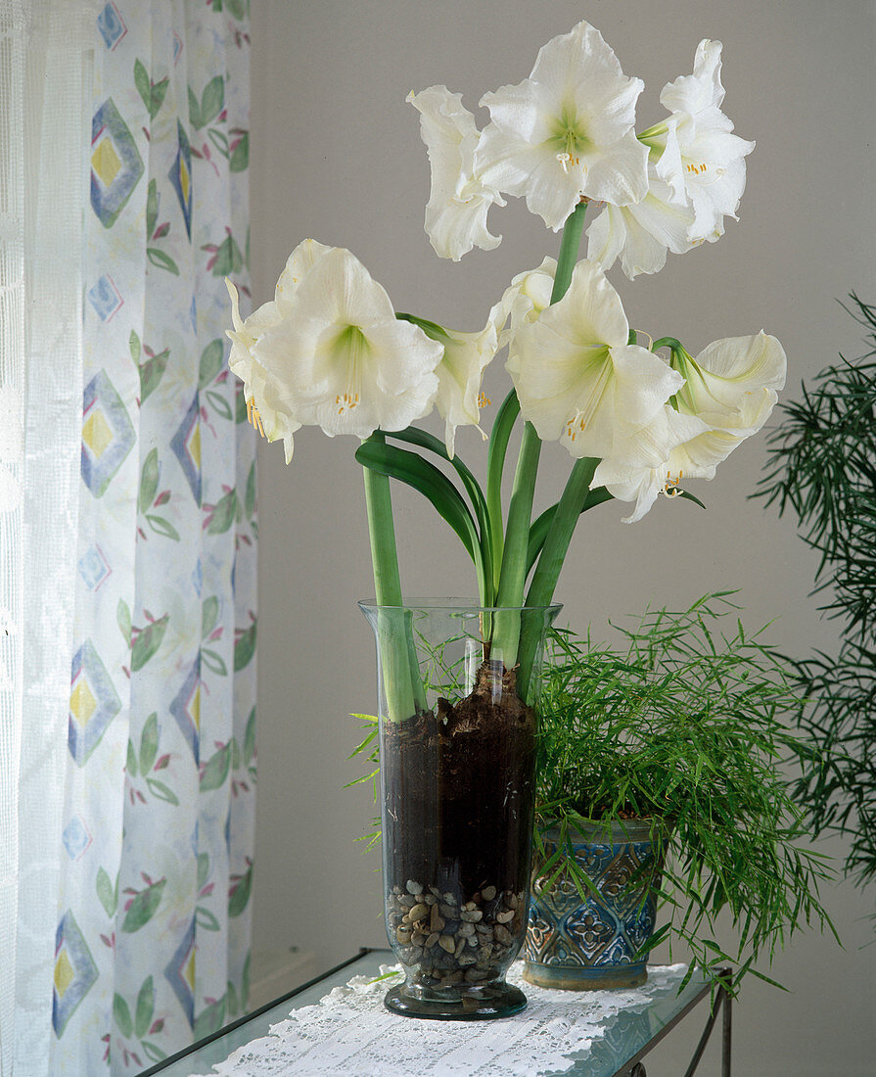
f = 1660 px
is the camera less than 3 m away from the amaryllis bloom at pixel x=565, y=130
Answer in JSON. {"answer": true}
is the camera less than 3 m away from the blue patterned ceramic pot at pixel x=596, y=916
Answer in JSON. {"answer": true}
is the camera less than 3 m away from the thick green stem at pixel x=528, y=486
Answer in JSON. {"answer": true}
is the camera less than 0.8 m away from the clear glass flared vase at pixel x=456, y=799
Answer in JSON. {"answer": false}
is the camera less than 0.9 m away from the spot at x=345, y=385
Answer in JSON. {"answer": false}
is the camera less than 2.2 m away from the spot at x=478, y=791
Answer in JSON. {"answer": true}
